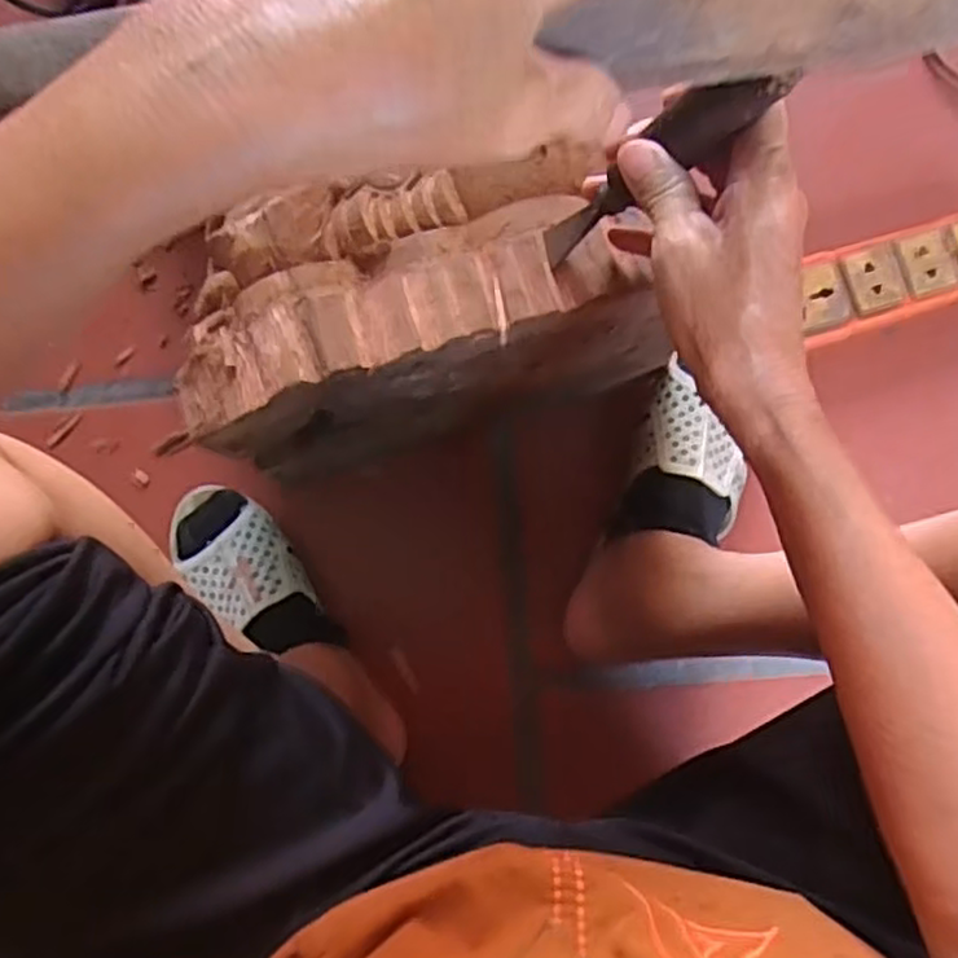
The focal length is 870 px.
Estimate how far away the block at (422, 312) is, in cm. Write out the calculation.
Opposite edges: (181, 406), (644, 265)
Actual span ≈ 27.1 cm
Apparent span = sqrt((644 - 181)^2 + (406 - 265)^2) = 484 px
Distance = focal length * actual span / apparent span = 870 * 27.1 / 484 = 48.7 cm
